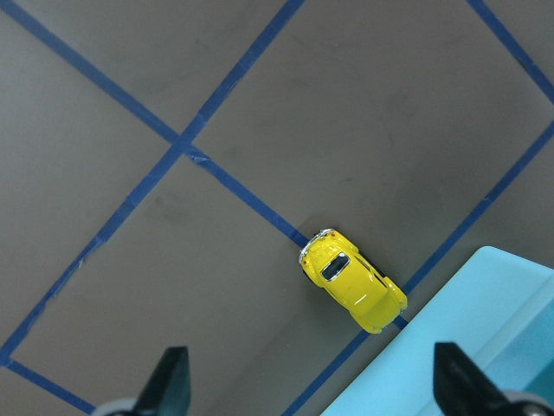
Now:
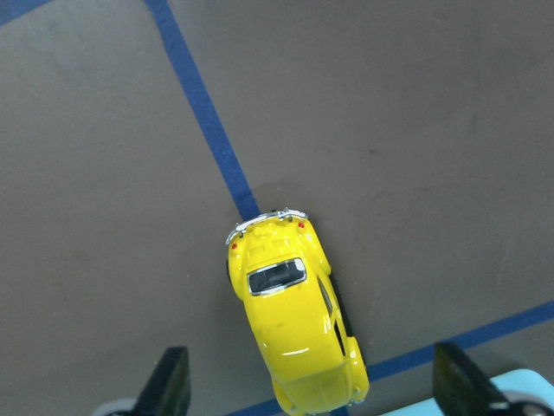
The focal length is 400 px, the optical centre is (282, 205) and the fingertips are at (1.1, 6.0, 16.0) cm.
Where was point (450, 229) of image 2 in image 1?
[407, 197]
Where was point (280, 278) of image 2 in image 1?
[337, 266]
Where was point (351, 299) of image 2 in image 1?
[375, 258]
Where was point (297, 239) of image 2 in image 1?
[335, 243]
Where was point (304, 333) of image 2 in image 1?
[361, 286]
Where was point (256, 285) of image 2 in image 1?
[327, 275]
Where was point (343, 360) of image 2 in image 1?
[386, 290]
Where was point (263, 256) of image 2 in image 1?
[323, 259]
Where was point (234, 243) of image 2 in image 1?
[303, 260]
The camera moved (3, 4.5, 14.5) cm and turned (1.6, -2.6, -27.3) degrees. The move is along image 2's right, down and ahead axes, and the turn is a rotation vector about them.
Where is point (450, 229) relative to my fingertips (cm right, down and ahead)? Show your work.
In image 1: (407, 197)
Lens distortion: small
With the camera's turn undone = (407, 197) rotated by (-1.6, 2.6, 27.3) degrees = (414, 271)
Shift in y = 271 − 229 = 42 px
Pixels from centre = 271 − 205 = 66 px
Depth = (focal length × move down − pixels from centre × move ahead) ÷ shift = (400 × 4.5 − 66 × 14.5) ÷ 42 = (1800 − 957) ÷ 42 = 843 ÷ 42 = 20.1 cm
Right of the camera = (x − centre x) × depth ÷ focal length = (450 − 282) × 20.1 ÷ 400 = 8.4 cm
Down from the camera = (y − centre y) × depth ÷ focal length = (229 − 205) × 20.1 ÷ 400 = 1.2 cm
From the fingertips = (right, down, depth) − fingertips = (8.4, 1.2, 20.1) − (1.1, 6.0, 16.0) = (7.3, -4.8, 4.1) cm
Between the fingers? no
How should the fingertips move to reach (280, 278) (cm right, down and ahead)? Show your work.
In image 1: (337, 266)
Lens distortion: small
With the camera's turn undone = (337, 266) rotated by (-1.6, 2.6, 27.3) degrees = (318, 300)
Shift in x = 318 − 280 = 38 px
Pixels from centre = 318 − 282 = 36 px
Depth = (focal length × move right − pixels from centre × move ahead) ÷ shift = (400 × 3 − 36 × 14.5) ÷ 38 = (1200 − 522) ÷ 38 = 678 ÷ 38 = 17.8 cm
Right of the camera = (x − centre x) × depth ÷ focal length = (280 − 282) × 17.8 ÷ 400 = -0.1 cm
Down from the camera = (y − centre y) × depth ÷ focal length = (278 − 205) × 17.8 ÷ 400 = 3.2 cm
From the fingertips = (right, down, depth) − fingertips = (-0.1, 3.2, 17.8) − (1.1, 6.0, 16.0) = (-1.2, -2.8, 1.8) cm
Between the fingers? no
